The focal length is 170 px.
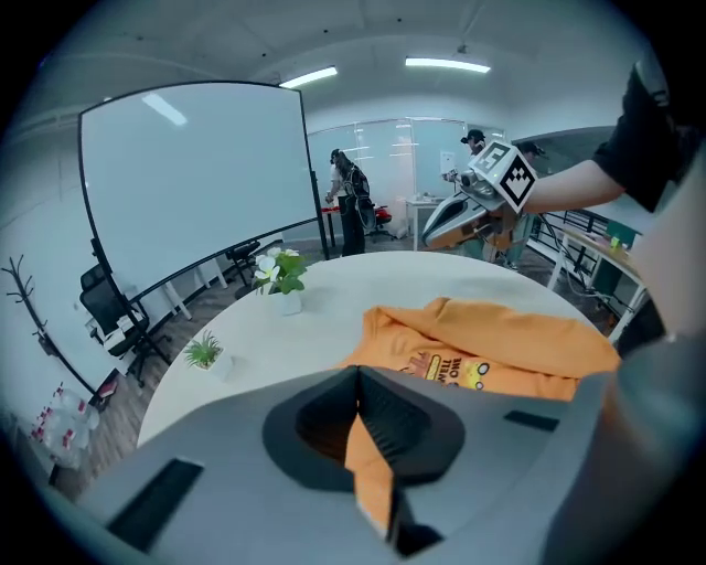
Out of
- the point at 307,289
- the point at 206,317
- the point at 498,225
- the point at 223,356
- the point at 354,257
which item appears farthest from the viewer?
the point at 206,317

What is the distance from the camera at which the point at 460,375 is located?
177 mm

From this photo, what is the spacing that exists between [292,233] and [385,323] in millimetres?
4031

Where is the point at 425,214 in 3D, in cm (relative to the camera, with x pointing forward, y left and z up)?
(293.5, -142.3, 140.7)

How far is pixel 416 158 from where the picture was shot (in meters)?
2.579

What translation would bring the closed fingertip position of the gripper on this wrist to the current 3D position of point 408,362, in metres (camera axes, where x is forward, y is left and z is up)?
(0.105, -0.071, -0.054)

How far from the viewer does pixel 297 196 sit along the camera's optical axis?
0.936 m

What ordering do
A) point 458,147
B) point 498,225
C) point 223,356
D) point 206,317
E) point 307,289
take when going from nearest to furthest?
1. point 498,225
2. point 223,356
3. point 307,289
4. point 206,317
5. point 458,147

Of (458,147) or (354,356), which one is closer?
(354,356)

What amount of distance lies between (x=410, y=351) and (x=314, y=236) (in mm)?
3837

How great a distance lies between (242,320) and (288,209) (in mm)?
795

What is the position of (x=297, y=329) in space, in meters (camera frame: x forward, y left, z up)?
(0.330, 0.115, -0.090)

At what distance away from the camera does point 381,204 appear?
3.162m

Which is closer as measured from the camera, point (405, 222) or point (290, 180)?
point (290, 180)

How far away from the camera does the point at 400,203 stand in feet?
10.048

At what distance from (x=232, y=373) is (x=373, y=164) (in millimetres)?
3643

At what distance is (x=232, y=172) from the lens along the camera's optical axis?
61.1 centimetres

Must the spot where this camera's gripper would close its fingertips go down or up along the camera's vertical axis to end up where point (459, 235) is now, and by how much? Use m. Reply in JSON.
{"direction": "up", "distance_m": 0.130}

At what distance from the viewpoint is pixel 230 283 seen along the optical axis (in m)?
2.353

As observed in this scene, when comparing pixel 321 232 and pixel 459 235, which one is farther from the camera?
pixel 321 232

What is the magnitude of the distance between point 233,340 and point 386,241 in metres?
3.076

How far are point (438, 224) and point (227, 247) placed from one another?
3.010 feet

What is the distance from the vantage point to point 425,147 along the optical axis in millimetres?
2439

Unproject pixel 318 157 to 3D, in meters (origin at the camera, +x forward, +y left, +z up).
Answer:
(2.802, 0.688, 2.607)

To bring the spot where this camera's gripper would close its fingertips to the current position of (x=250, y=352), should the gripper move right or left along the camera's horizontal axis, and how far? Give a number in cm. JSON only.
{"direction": "left", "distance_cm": 20.7}

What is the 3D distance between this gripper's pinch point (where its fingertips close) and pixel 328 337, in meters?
0.208

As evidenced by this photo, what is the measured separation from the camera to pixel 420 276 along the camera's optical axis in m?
0.450
